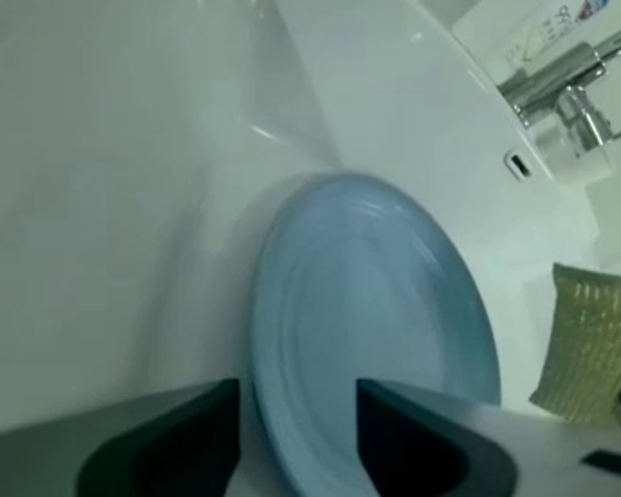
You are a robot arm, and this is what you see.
Point [219, 20] lies at roughly 118 millimetres from the camera.
From the viewpoint of this photo, point [470, 333] is 221 millimetres away.
Of the pair point [221, 75] and point [414, 168], the one farther out is point [414, 168].
Of point [224, 335] and point [412, 208], nearest the camera position is point [224, 335].
